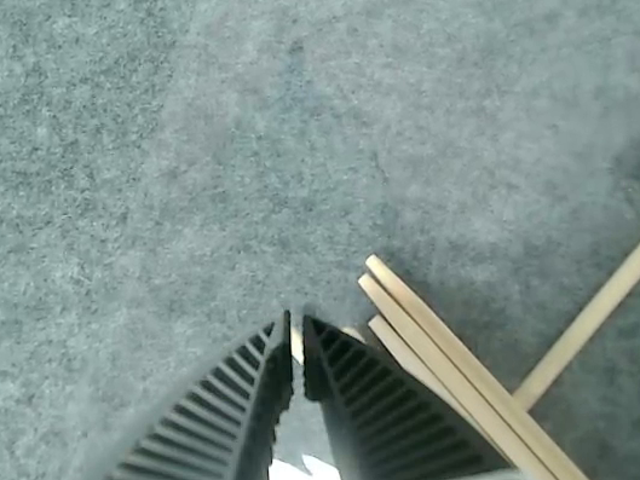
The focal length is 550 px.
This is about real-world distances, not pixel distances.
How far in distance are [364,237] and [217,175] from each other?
51mm

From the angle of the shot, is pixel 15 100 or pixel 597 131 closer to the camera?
pixel 597 131

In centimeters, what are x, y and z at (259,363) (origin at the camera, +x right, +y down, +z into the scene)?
(-1.2, 2.5, 11.0)

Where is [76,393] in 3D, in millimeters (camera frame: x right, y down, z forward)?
(-74, 47, 170)

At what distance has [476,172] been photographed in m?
0.153

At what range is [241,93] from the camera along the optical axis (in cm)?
17.3

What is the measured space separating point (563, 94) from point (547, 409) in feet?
0.278

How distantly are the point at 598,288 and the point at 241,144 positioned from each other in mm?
109

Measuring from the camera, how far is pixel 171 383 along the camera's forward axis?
16.4 centimetres

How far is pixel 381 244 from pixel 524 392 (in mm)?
54

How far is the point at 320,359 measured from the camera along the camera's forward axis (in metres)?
0.112

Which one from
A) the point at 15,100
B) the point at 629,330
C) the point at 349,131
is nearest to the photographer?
the point at 629,330

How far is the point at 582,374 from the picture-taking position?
0.139 m

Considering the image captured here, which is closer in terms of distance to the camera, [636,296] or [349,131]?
[636,296]

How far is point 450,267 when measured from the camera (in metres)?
0.150

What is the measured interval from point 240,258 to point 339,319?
0.116ft

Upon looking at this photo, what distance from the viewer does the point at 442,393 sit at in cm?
13.3

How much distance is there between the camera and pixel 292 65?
0.560 feet

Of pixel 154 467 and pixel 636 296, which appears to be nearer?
pixel 154 467

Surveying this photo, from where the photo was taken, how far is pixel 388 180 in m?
0.158

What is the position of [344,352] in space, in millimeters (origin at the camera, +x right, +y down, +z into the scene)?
(5, 23, 114)

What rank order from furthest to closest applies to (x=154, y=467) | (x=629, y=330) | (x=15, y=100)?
(x=15, y=100) > (x=629, y=330) > (x=154, y=467)

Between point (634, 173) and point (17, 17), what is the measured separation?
208mm
